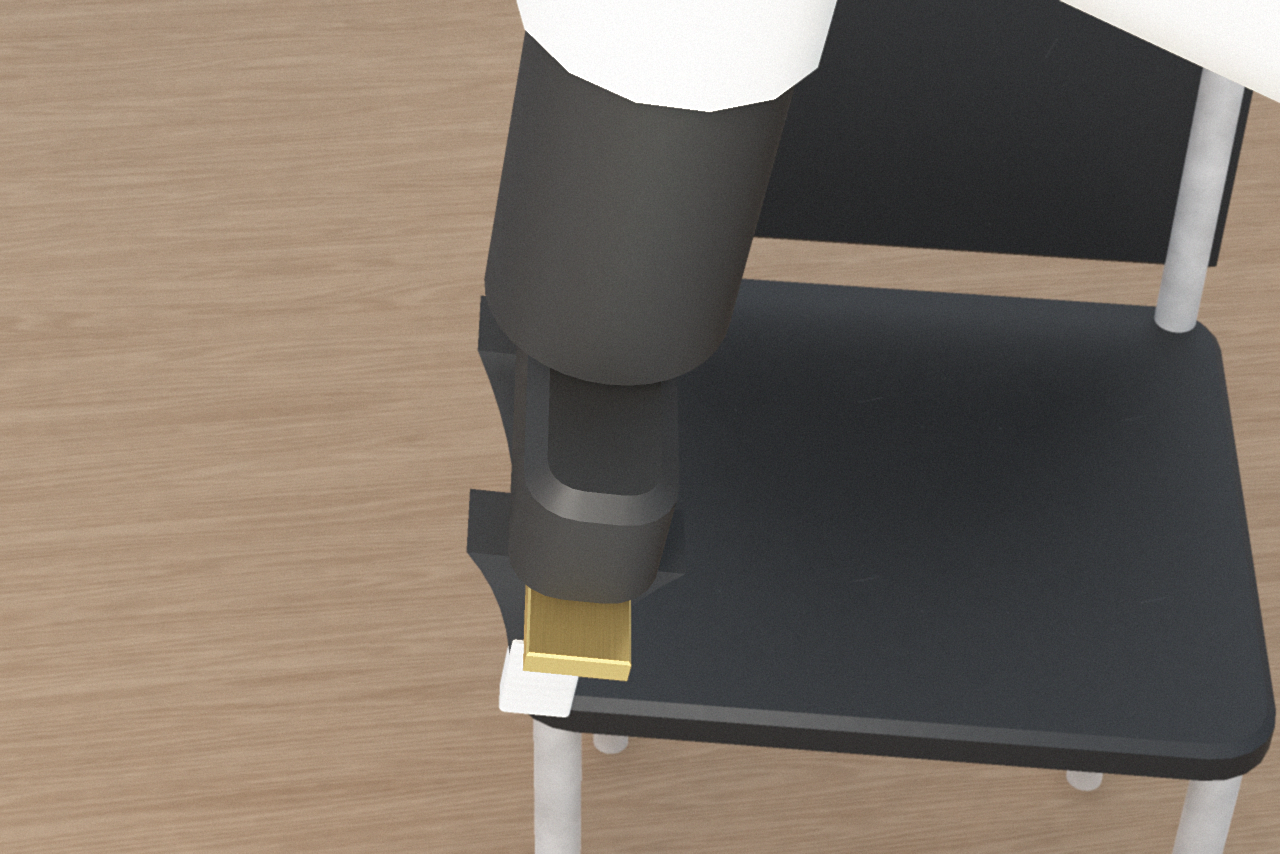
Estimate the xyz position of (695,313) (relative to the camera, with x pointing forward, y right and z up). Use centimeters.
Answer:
(46.5, 1.0, 2.1)

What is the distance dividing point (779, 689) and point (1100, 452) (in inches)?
11.88

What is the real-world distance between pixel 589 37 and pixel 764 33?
0.029 meters

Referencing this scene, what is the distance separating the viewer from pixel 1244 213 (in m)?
2.594

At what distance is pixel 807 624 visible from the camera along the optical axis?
145.3cm

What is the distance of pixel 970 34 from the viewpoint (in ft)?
5.114

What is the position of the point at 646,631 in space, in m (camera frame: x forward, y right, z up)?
(1.446, 0.004, -0.119)

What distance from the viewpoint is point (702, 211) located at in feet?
1.452

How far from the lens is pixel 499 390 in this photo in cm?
53.9

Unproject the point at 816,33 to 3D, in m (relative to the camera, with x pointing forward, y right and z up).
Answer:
(0.421, 0.030, 0.067)

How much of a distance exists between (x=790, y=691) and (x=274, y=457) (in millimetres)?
957

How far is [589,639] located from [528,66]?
11.1 centimetres

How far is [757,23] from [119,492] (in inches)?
74.11

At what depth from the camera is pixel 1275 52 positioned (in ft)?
0.927

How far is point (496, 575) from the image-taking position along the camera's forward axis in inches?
19.85

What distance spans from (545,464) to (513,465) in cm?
3.0

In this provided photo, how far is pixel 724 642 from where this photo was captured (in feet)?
4.724

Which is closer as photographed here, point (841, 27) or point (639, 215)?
point (639, 215)

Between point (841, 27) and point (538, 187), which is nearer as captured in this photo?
point (538, 187)

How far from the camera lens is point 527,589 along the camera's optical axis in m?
0.483

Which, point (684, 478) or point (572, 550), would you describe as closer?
point (572, 550)
